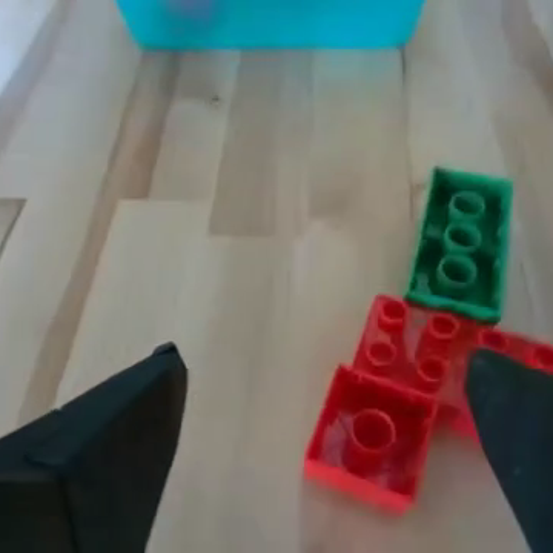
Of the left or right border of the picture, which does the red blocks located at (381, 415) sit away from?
left
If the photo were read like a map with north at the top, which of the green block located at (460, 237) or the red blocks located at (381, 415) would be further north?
the green block
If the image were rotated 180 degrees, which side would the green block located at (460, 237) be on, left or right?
left
